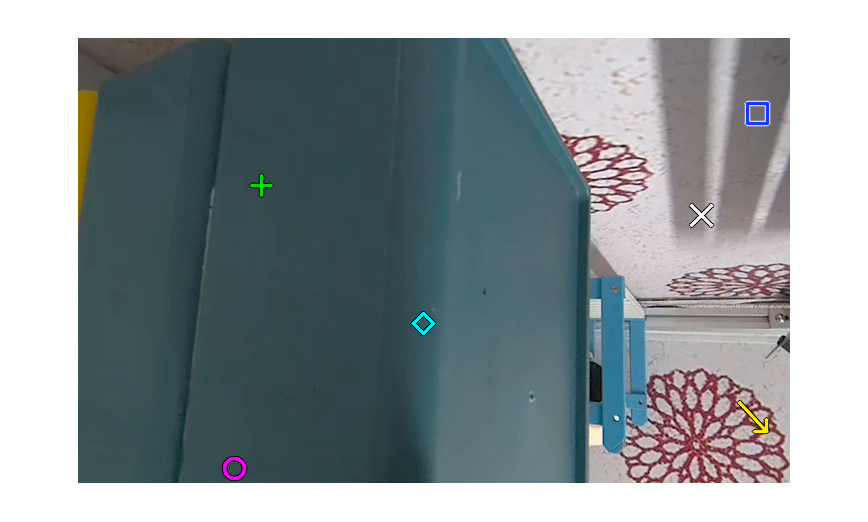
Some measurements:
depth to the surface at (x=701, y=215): 0.458 m
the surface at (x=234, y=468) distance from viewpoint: 0.109 m
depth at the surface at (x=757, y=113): 0.321 m
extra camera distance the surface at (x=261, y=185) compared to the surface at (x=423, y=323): 0.026 m
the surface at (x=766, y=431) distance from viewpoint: 0.749 m
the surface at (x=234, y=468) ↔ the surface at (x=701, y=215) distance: 0.457 m
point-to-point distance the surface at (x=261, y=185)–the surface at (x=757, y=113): 0.320 m
